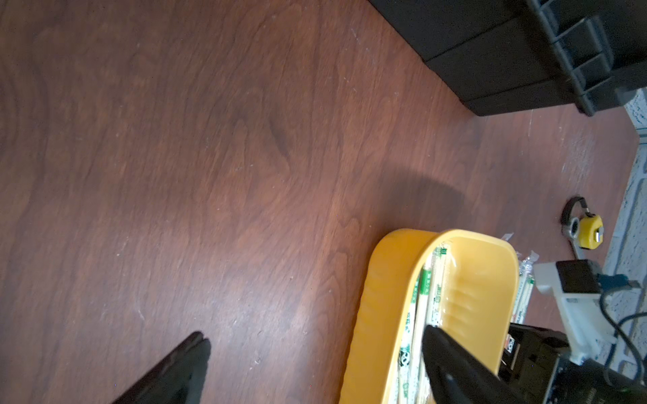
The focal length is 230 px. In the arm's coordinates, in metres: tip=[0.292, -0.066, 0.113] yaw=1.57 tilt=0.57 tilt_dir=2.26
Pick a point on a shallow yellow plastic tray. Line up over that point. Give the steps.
Shallow yellow plastic tray: at (482, 278)
Going straight down, the gripper lands at: (265, 257)
Gap right in the picture ~ 0.252 m
Gap up in the picture ~ -0.055 m
Picture right, in the arm's axes = (cos(yaw), sin(yaw)) = (cos(1.57), sin(1.57)) = (0.001, 1.000)
Picture up, in the arm's axes = (-sin(yaw), cos(yaw)) = (-1.000, 0.001)
Move = gap right * picture right + gap up * picture up = 0.252 * (0.001, 1.000) + (-0.055) * (-1.000, 0.001) = (0.055, 0.252) m
Target = tip + move = (0.292, -0.066) + (0.055, 0.252) = (0.347, 0.186) m
Length of the move = sqrt(0.055**2 + 0.252**2) = 0.258 m
Lined up to begin with (within 0.02 m)? 0.258 >= 0.02, so no
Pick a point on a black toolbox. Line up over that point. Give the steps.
Black toolbox: at (520, 55)
Going straight down, the gripper lands at: (265, 257)
Gap right in the picture ~ 0.187 m
Gap up in the picture ~ 0.148 m
Picture right, in the arm's axes = (cos(yaw), sin(yaw)) = (cos(1.57), sin(1.57)) = (0.001, 1.000)
Picture up, in the arm's axes = (-sin(yaw), cos(yaw)) = (-1.000, 0.001)
Move = gap right * picture right + gap up * picture up = 0.187 * (0.001, 1.000) + 0.148 * (-1.000, 0.001) = (-0.148, 0.187) m
Target = tip + move = (0.292, -0.066) + (-0.148, 0.187) = (0.144, 0.121) m
Length of the move = sqrt((-0.148)**2 + 0.187**2) = 0.238 m
Lined up to begin with (within 0.02 m)? 0.238 >= 0.02, so no
